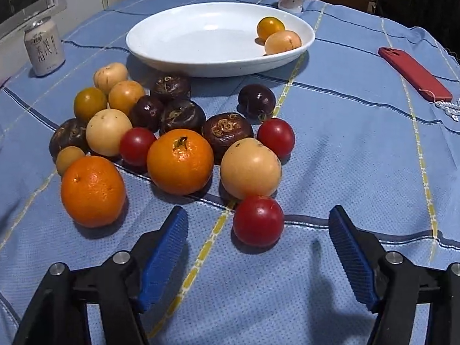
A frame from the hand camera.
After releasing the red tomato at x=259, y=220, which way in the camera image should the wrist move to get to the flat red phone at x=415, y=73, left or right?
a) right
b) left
a
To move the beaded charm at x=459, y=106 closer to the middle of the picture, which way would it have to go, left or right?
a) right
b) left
b
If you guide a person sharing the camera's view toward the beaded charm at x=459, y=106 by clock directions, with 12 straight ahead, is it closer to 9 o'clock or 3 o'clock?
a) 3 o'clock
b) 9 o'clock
a
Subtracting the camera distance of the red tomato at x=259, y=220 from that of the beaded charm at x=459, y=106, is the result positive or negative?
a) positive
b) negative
a
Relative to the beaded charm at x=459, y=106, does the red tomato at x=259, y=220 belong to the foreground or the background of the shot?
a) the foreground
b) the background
a
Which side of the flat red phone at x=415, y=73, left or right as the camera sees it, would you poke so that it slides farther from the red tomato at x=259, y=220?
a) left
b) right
a
